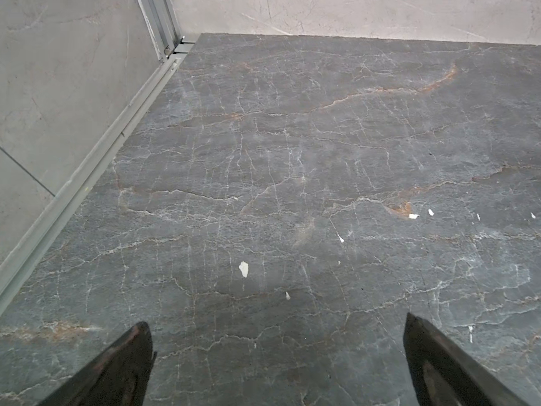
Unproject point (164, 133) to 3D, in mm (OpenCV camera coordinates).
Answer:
(-107, -67, 265)

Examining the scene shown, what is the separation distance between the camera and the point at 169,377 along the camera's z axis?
0.483 ft

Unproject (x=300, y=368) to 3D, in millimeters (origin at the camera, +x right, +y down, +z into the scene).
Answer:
(17, 85, 144)

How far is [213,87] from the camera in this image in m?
0.307

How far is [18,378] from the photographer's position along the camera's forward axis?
0.502ft

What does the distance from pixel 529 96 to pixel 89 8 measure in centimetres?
49.8

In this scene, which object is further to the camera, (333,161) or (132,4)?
(132,4)

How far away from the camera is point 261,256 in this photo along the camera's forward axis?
18.2 centimetres

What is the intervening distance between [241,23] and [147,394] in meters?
0.439

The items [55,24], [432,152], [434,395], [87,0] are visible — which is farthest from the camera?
[87,0]

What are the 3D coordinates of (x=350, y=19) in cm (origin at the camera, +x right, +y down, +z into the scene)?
(11.6, -24.8, 36.2)

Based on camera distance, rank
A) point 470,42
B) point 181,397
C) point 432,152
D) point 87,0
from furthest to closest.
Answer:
point 470,42 → point 87,0 → point 432,152 → point 181,397

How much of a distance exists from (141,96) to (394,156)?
32.3cm

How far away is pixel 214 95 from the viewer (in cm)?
29.7

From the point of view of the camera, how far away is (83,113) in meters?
0.313

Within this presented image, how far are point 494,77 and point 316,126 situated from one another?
0.226 m

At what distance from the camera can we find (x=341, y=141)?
0.240 m

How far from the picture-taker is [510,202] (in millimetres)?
191

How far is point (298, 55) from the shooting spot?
33.7 centimetres

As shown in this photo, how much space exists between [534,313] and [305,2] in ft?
1.329

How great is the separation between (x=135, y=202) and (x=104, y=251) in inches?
1.63

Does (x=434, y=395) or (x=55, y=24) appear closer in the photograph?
(x=434, y=395)

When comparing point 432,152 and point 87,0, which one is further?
point 87,0
